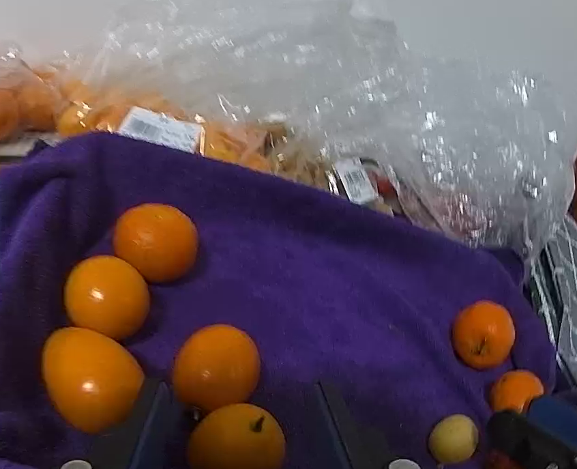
How far back from the lens is the point at (x=391, y=435) (inches)? No need to be exact.
Answer: 7 in
I'd like the distance from the camera to the point at (x=286, y=415). In inches, please. No need to be exact.
Answer: 6 in
So which is further, the point at (x=511, y=242) or the purple towel at (x=315, y=274)?
Answer: the point at (x=511, y=242)
does the camera sit more than 40 in from the point at (x=478, y=57)
Answer: no
